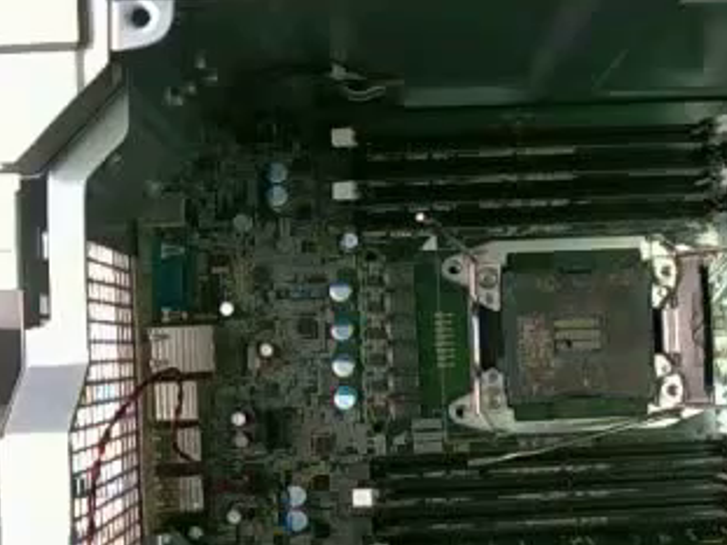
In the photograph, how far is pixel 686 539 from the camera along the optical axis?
0.34 m

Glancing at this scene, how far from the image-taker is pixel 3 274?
230 mm

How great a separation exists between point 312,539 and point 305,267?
105 mm

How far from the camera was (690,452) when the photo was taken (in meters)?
0.35

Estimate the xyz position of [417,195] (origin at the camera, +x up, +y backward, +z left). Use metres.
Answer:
(0.030, -0.364, -0.021)

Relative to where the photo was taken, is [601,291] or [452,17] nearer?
[452,17]

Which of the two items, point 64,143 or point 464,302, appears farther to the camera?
point 464,302

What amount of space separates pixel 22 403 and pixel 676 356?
0.24 metres

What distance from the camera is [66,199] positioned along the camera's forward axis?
231mm

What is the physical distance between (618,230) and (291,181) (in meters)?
0.13

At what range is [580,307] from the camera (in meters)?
0.36

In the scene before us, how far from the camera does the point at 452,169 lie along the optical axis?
1.197ft

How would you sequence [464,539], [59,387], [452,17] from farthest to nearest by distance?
[464,539]
[452,17]
[59,387]

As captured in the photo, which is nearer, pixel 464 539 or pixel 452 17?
pixel 452 17

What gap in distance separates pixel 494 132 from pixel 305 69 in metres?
0.09

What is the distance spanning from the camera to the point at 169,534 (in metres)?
0.34

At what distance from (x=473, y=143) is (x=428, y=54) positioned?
7.7 centimetres

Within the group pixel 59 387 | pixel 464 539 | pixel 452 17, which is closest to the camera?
pixel 59 387

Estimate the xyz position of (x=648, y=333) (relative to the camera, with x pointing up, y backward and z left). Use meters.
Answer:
(-0.024, -0.357, -0.111)

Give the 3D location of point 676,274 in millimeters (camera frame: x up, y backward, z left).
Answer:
(-1, -355, -121)

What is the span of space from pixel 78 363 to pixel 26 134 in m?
0.06

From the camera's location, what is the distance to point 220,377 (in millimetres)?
361

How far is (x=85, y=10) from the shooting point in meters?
0.22
